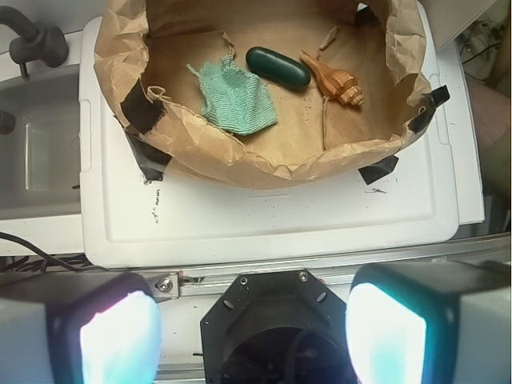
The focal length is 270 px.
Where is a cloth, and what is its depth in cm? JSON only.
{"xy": [238, 98], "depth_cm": 26.5}
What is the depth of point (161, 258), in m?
0.280
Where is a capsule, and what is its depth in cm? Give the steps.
Position in the image: (278, 67)
Endpoints: (246, 54), (309, 82)
Size in the image = sqrt((309 - 246)^2 + (82 - 54)^2) = 69 px
Physical size: about 7.3 cm
Distance = focal length * physical size / size in the image = 270 * 7.3 / 69 = 28.6 cm
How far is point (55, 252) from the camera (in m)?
0.288
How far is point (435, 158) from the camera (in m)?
0.281
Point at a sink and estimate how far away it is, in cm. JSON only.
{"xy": [39, 151], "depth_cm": 36.8}
